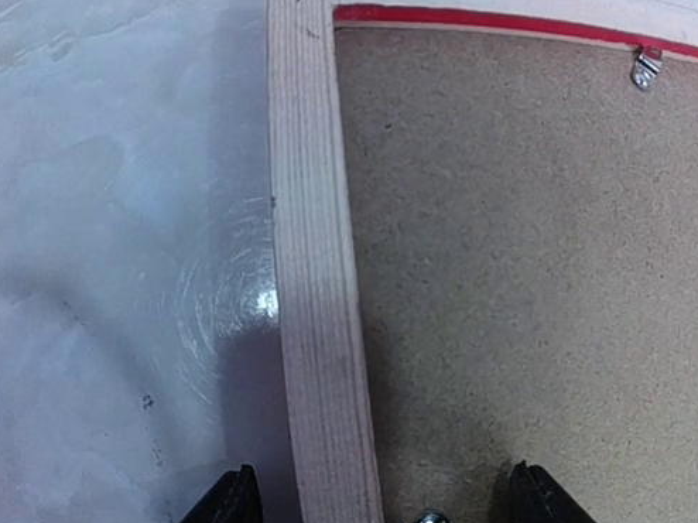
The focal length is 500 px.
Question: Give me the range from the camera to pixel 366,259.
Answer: 11.2 cm

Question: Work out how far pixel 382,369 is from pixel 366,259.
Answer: 2.5 cm

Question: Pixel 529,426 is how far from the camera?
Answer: 10.7 cm

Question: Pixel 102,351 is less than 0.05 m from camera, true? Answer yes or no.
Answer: no

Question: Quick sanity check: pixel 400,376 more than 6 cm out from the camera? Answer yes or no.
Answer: yes

